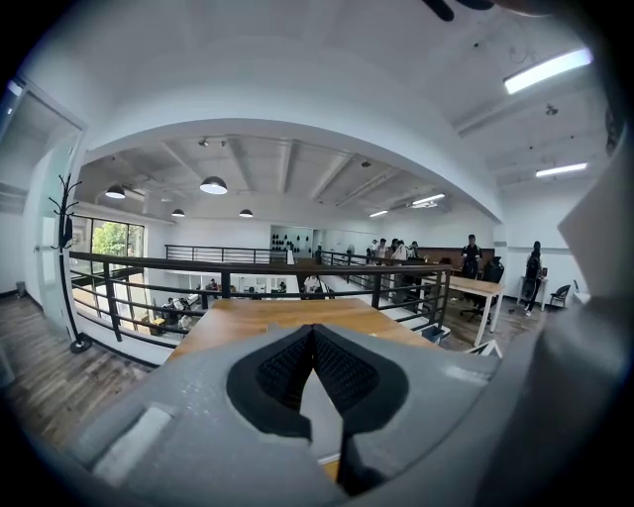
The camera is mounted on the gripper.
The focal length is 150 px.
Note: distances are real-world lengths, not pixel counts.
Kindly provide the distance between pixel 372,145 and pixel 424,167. Just about 0.79 m.
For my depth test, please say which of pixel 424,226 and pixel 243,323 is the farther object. pixel 424,226
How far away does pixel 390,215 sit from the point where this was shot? Around 6.95 m.
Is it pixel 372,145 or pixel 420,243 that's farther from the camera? pixel 420,243
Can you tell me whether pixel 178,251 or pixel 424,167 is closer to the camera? Looks like pixel 424,167.
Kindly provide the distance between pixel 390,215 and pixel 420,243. About 2.18 m apart.
